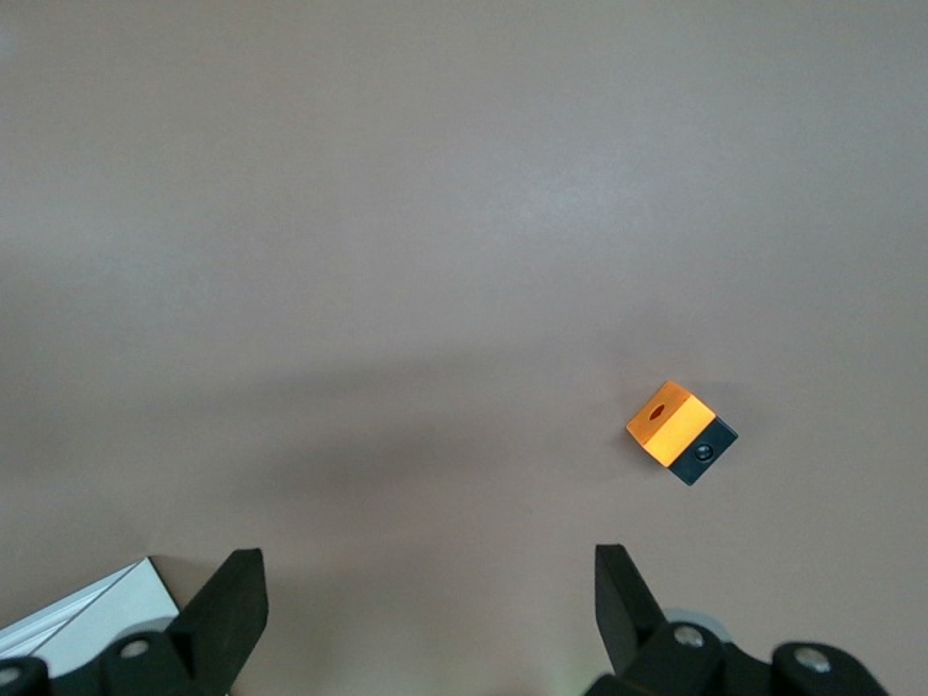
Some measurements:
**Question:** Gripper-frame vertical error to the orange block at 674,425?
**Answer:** Down: 0.060 m

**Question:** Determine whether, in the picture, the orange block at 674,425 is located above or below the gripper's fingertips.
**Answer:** Above

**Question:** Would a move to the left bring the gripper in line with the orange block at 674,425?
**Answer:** No

